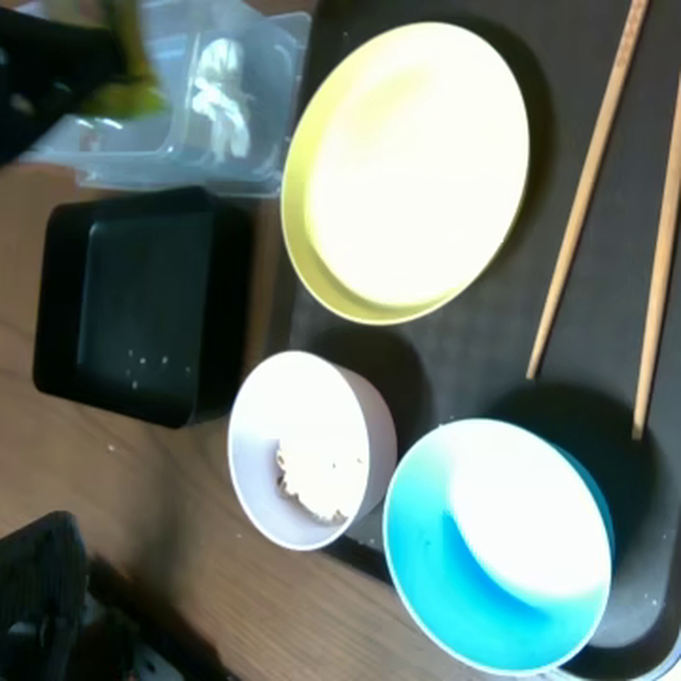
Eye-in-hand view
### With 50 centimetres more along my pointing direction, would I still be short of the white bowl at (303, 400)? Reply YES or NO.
NO

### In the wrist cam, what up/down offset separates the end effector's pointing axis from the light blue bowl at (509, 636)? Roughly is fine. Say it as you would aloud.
Down twenty centimetres

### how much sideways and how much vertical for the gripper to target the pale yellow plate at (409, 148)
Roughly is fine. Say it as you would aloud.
Right two centimetres and up two centimetres

